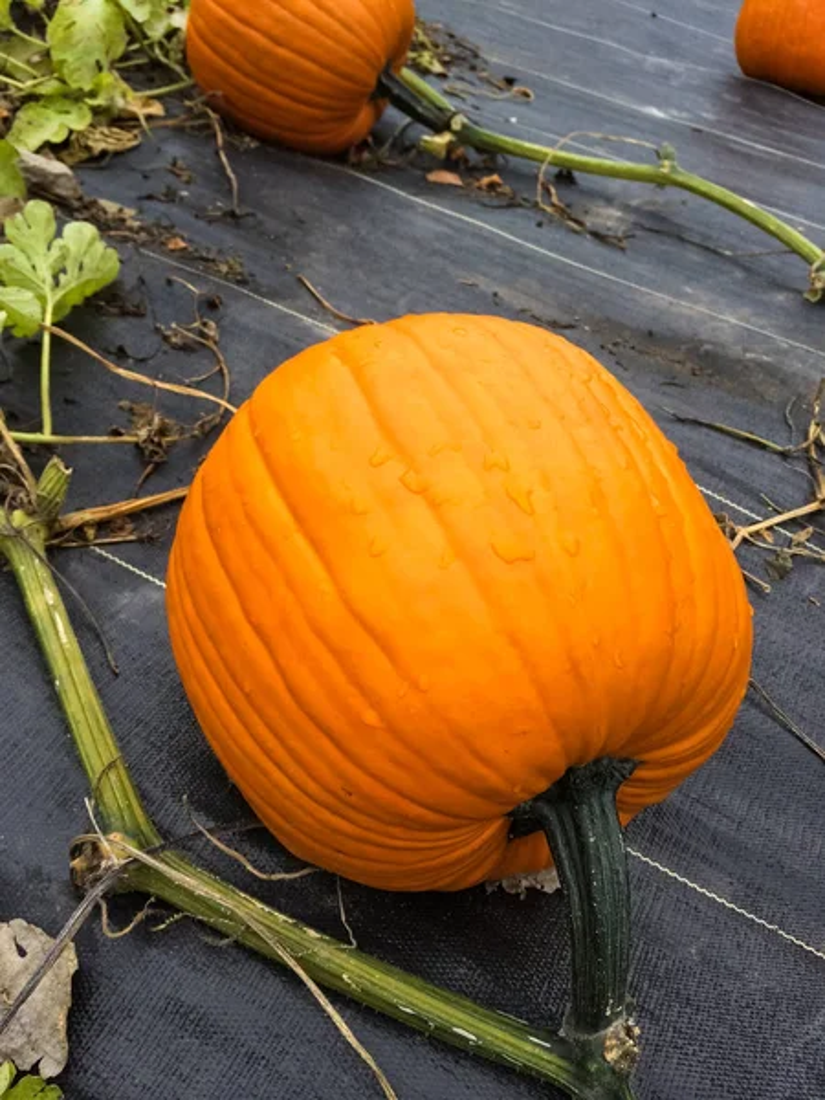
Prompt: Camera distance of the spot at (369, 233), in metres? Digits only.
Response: 1.270

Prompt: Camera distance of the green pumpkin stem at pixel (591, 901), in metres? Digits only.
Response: 0.741

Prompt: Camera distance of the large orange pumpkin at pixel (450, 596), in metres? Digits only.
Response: 0.733

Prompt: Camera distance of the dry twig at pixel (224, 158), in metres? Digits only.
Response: 1.290

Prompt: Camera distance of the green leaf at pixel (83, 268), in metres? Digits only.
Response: 1.049

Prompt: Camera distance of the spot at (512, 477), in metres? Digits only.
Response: 0.747

